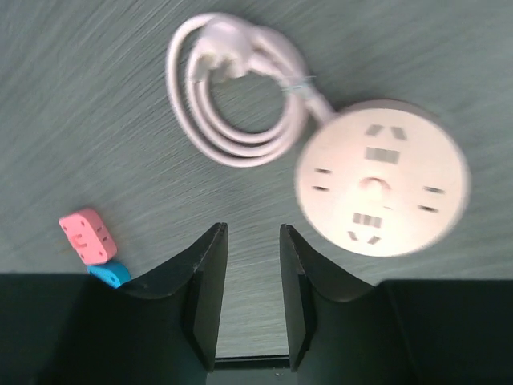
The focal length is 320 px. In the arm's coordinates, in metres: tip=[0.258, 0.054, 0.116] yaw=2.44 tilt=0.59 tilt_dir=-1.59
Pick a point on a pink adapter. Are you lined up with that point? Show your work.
Pink adapter: at (90, 238)
Going straight down, the gripper lands at: (296, 177)
Offset right in the image ≈ -0.237 m
Offset up in the image ≈ -0.116 m
Image right, in the arm's axes = (cos(yaw), sin(yaw)) = (cos(2.44), sin(2.44)) = (-0.764, 0.645)
Image up, in the arm's axes = (-sin(yaw), cos(yaw)) = (-0.645, -0.764)
Move = offset right · image right + offset up · image up = -0.237 · (-0.764, 0.645) + (-0.116) · (-0.645, -0.764) = (0.256, -0.064) m
Target = tip + move = (0.258, 0.054) + (0.256, -0.064) = (0.514, -0.010) m
Distance to move = √(0.256² + (-0.064)²) = 0.264 m
Lined up (within 0.02 m)? 0.264 ≥ 0.02, so no
